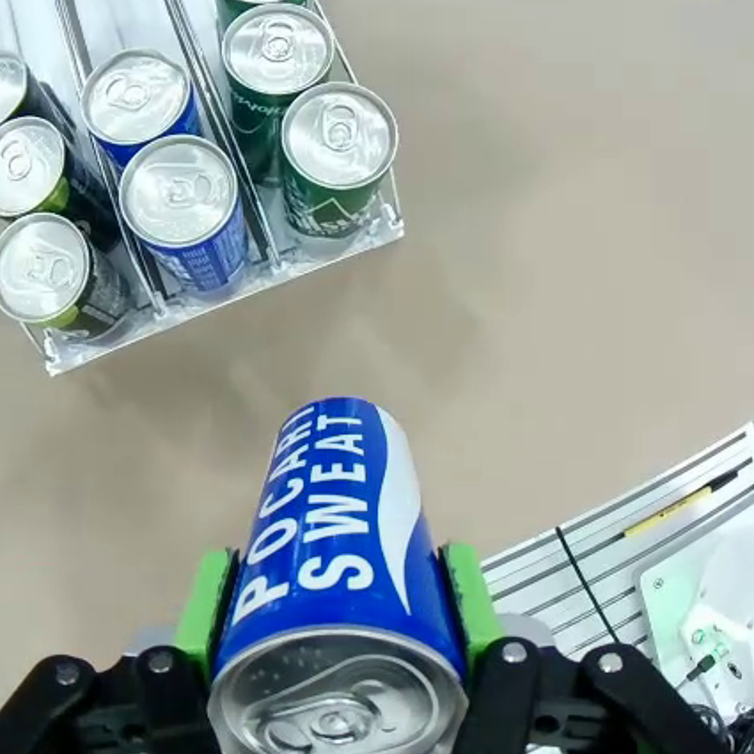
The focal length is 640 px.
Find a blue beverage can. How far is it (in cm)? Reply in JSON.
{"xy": [341, 659], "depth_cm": 10.0}
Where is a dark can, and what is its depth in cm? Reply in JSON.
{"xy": [25, 169], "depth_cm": 27.0}
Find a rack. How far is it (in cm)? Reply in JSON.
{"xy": [64, 9], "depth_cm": 39.4}
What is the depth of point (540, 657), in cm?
10.3
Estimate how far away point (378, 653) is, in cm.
9.9
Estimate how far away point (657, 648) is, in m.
0.550
